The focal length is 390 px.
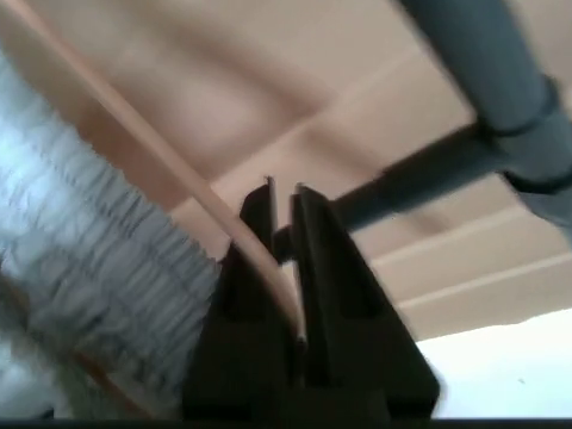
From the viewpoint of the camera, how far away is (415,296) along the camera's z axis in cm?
77.8

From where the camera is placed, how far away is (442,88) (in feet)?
1.205

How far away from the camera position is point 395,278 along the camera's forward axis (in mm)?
715

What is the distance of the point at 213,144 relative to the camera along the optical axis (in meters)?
0.414

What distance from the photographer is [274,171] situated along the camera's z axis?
473 mm

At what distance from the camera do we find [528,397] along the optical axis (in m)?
0.806

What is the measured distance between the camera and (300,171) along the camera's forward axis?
47.9 cm
